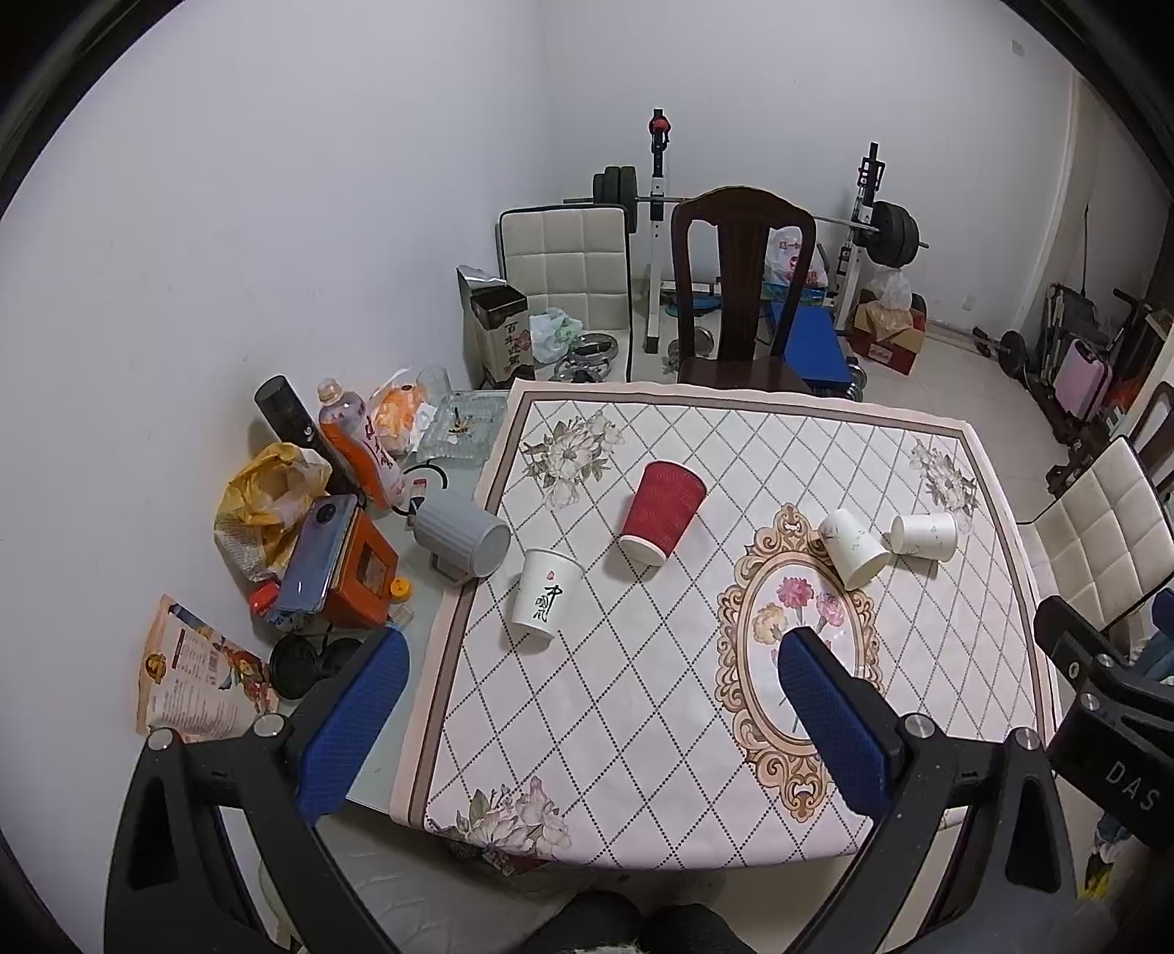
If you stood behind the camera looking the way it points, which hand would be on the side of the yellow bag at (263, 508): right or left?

Left.

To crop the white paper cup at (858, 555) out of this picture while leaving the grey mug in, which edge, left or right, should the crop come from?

Right.

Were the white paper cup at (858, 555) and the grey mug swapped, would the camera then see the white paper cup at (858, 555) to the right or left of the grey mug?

Left.

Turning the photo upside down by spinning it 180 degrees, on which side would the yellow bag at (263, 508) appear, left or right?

Right.

